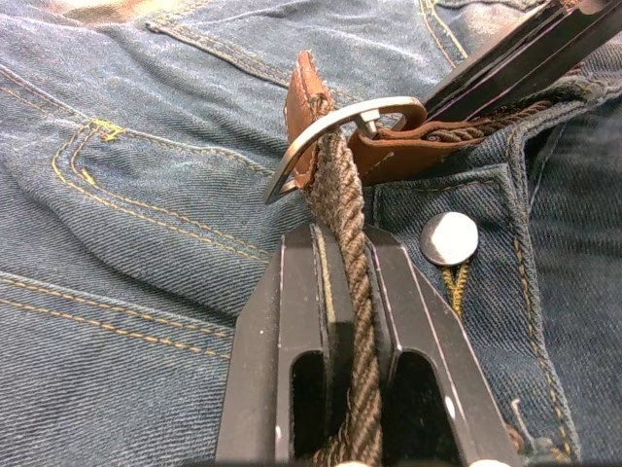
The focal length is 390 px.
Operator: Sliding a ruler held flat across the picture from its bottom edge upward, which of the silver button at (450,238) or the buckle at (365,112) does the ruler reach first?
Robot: the silver button
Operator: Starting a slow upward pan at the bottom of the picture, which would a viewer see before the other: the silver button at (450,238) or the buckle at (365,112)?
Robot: the silver button
